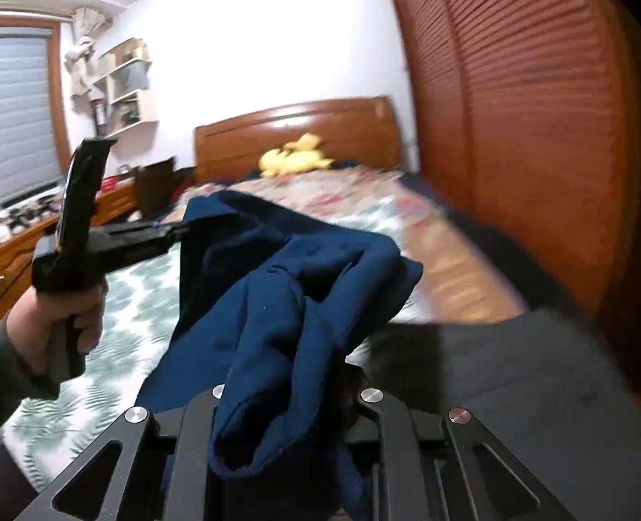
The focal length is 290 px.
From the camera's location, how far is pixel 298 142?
69.42 inches

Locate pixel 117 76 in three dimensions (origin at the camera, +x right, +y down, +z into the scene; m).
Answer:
(-1.592, -1.508, 1.551)

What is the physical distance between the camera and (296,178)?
1.657 m

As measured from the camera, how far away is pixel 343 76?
68.74 inches

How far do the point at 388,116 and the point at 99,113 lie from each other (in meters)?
2.292

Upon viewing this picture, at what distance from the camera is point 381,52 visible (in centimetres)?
163.6

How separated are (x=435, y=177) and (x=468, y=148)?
47.7cm

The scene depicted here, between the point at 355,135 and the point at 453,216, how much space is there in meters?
1.273

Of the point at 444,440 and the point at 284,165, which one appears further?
the point at 284,165

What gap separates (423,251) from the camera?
0.642 meters

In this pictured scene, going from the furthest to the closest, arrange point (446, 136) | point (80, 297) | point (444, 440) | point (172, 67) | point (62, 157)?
point (172, 67) > point (62, 157) > point (446, 136) > point (80, 297) > point (444, 440)

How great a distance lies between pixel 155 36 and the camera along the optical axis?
157.7cm

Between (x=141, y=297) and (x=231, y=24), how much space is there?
2114mm

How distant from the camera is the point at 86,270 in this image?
0.530ft

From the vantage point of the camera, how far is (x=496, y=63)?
523 mm

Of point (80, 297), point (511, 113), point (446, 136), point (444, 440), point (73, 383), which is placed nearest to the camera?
point (444, 440)

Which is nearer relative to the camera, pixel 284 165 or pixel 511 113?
pixel 511 113

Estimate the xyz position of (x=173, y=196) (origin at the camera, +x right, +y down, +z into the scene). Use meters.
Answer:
(-0.974, -0.433, 1.721)

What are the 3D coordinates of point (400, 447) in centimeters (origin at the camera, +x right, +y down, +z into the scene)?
(2.3, 5.0, 6.5)

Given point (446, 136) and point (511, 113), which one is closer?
point (511, 113)

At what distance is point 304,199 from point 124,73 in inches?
73.52

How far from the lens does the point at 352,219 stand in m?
0.989

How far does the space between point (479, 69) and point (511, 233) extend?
49.0cm
